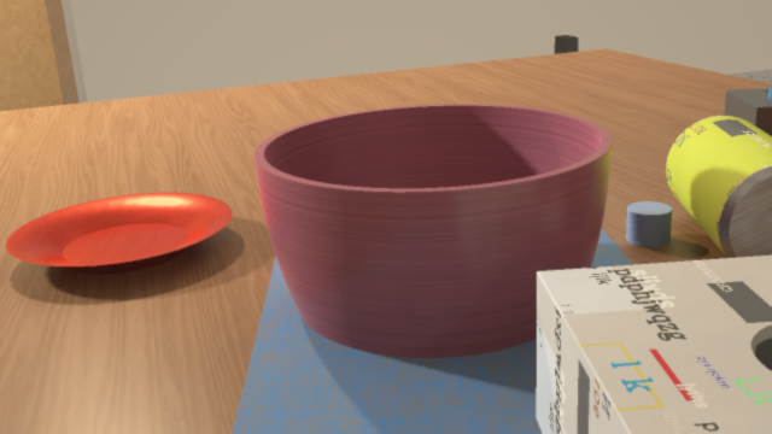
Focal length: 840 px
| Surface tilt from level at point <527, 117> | 89 degrees |
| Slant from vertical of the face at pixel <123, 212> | 65 degrees |
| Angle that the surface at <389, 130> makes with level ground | 87 degrees |
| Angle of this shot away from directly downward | 71 degrees |
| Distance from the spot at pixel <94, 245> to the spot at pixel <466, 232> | 301 mm |
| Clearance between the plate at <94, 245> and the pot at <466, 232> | 66 mm |
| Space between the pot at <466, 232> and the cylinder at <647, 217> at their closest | 51 mm |
